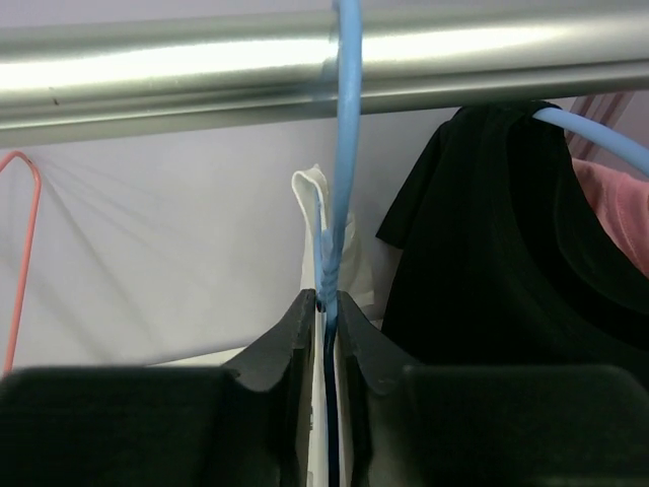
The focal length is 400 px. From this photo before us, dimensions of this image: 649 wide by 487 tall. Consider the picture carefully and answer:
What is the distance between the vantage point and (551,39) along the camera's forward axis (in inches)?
3.02

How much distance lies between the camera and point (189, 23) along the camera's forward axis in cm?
7.1

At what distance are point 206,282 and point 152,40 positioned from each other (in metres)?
0.43

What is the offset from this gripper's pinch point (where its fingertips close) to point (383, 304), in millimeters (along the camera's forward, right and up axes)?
(445, 84, -66)

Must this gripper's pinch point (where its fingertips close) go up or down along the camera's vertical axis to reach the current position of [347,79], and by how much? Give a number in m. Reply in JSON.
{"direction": "up", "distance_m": 0.049}

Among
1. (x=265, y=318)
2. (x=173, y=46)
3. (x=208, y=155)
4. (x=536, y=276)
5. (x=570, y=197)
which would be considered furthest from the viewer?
(x=265, y=318)

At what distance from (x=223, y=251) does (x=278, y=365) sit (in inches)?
14.70

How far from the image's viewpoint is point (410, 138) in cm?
37.7

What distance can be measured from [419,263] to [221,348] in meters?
0.36

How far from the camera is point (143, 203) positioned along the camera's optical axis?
14.27 inches

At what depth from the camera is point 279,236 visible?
0.44 m

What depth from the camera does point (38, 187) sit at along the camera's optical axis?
32.5 cm

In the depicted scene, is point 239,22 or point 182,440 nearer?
point 182,440

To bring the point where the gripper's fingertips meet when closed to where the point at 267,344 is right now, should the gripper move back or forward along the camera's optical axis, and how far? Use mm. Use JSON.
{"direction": "back", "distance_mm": 57}

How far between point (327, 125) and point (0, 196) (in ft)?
0.91

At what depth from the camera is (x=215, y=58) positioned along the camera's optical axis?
70mm

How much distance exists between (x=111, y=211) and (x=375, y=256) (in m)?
0.30

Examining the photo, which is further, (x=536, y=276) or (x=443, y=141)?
(x=443, y=141)

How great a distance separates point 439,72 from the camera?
0.07 m

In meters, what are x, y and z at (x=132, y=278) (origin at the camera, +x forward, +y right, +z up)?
(0.439, -0.218, -0.034)

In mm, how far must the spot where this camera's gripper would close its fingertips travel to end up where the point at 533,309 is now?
175

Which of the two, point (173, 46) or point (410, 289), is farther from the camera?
point (410, 289)

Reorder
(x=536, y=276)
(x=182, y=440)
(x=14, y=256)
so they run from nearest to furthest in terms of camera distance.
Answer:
1. (x=182, y=440)
2. (x=536, y=276)
3. (x=14, y=256)

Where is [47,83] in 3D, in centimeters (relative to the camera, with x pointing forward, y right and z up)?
(6.7, -4.8, 2.8)

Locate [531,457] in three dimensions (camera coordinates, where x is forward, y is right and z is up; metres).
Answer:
(0.030, 0.015, -0.016)

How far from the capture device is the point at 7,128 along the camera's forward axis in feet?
0.23

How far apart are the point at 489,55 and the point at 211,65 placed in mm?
52
